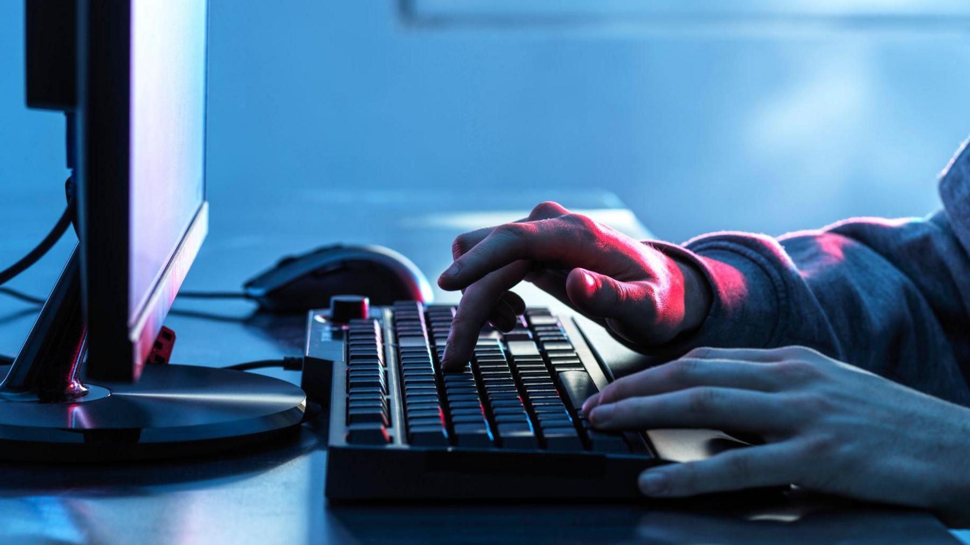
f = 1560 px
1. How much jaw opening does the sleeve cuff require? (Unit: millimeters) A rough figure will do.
94 millimeters
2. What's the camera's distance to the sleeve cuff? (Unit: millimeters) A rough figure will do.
929 millimeters
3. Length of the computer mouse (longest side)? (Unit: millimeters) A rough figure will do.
128 millimeters
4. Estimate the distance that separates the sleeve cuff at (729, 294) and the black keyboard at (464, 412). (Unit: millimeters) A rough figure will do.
271 millimeters
